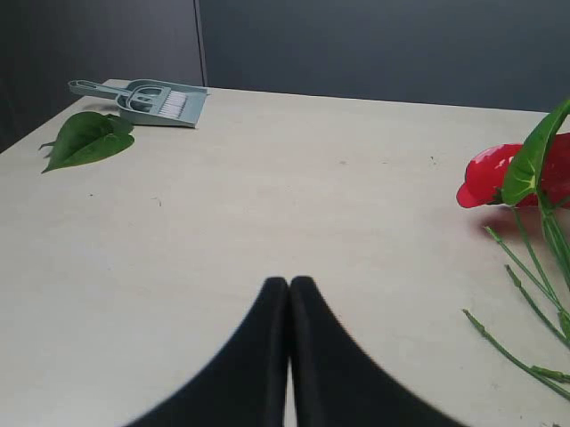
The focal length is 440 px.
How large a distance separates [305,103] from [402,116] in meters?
0.14

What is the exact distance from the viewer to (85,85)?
1.936ft

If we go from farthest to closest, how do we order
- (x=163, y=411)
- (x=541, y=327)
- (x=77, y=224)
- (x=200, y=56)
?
(x=200, y=56)
(x=77, y=224)
(x=541, y=327)
(x=163, y=411)

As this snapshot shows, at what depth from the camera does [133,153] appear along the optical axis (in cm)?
51.3

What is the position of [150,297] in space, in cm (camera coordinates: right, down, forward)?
(-10.0, 7.8, 33.1)

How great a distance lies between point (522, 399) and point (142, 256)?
0.956 ft

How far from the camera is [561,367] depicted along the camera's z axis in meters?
0.29

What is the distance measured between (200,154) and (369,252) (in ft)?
0.79

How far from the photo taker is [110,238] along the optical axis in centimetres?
38.6

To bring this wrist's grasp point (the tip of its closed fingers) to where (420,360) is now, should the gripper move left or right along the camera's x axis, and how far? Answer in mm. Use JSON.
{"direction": "right", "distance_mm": 90}

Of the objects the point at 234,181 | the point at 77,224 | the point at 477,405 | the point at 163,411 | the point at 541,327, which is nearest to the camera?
the point at 163,411

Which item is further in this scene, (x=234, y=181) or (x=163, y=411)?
(x=234, y=181)

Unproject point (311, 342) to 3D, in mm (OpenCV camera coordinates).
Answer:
(5, 28, 82)

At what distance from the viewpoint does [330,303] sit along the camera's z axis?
33.1cm

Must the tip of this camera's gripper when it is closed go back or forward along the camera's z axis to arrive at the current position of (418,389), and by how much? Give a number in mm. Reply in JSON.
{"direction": "forward", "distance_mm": 157}

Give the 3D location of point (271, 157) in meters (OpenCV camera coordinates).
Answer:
(-0.014, -0.043, 0.514)

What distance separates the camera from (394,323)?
1.043ft

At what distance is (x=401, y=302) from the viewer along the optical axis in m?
0.34

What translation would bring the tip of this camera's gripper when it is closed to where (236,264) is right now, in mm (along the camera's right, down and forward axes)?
(-40, 27, 243)

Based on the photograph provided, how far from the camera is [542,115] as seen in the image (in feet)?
2.04

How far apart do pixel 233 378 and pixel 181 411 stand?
1.2 cm

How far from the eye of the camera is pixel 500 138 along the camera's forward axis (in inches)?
22.28

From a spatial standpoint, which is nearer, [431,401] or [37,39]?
[431,401]

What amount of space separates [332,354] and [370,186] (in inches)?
15.72

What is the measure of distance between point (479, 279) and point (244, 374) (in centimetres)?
33.1

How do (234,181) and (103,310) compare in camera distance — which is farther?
(234,181)

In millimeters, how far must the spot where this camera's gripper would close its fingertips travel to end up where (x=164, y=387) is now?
192
